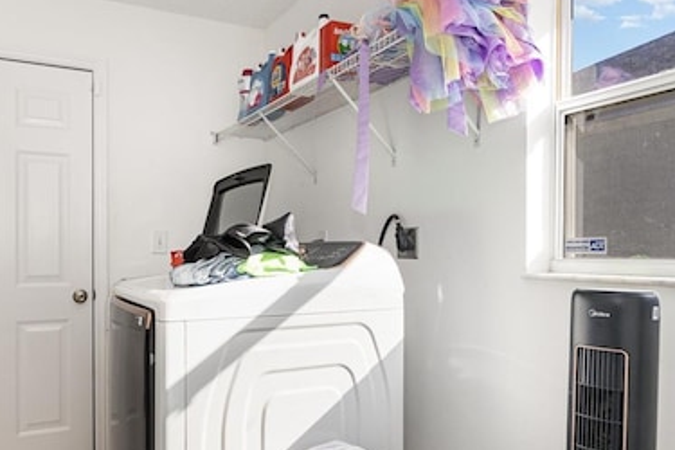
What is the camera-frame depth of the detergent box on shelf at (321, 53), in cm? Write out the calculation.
Edges: (289, 78), (354, 27)
Real span across the view ≈ 29.4 cm
Apparent span = √((354 - 289)² + (78 - 27)²) = 83 px
Focal length ≈ 520 px
Distance from the camera = focal length · real span / apparent span = 520 · 29.4 / 83 = 184.2 cm
